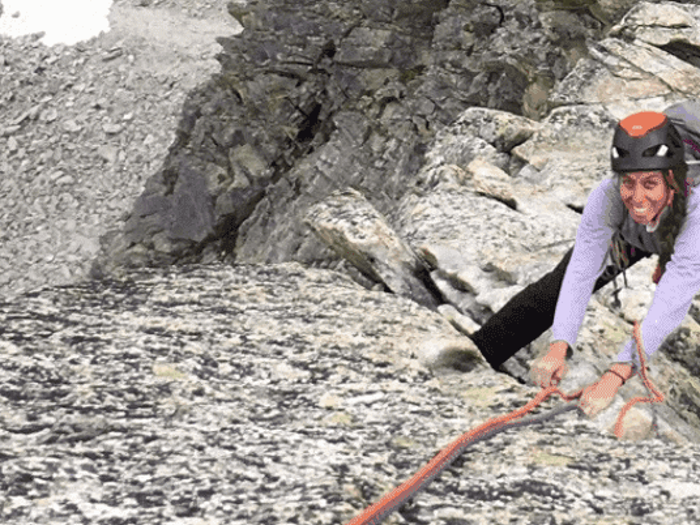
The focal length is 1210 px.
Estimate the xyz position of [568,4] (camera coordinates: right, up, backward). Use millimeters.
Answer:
(4948, 5860, -27064)

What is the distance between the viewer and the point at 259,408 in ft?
25.4

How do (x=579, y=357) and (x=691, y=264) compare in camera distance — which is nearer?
(x=691, y=264)

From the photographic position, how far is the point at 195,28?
2058 inches

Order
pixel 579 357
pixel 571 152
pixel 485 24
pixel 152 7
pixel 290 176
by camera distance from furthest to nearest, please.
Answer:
1. pixel 152 7
2. pixel 290 176
3. pixel 485 24
4. pixel 571 152
5. pixel 579 357

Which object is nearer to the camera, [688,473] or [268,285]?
[688,473]

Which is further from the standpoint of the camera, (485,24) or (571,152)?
(485,24)

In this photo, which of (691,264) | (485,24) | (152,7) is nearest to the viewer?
(691,264)

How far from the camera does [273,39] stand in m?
38.8

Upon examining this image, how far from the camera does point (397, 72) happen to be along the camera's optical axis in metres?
36.4

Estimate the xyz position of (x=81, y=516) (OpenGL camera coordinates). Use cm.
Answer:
(-129, -125, -620)

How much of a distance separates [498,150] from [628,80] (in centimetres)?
316

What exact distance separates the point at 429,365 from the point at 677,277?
6.16ft

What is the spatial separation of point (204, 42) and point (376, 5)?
1600 centimetres

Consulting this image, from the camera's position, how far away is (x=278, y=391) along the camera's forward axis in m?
8.04

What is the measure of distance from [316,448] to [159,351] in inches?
76.0

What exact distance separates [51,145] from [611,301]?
131 feet

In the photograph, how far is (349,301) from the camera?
406 inches

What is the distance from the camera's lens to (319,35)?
37965 millimetres

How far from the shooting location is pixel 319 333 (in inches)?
363

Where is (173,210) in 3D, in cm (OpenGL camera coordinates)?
(-558, 166, -4058)

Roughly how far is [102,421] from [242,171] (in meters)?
32.5

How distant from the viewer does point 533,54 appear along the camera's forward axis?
27.8 metres
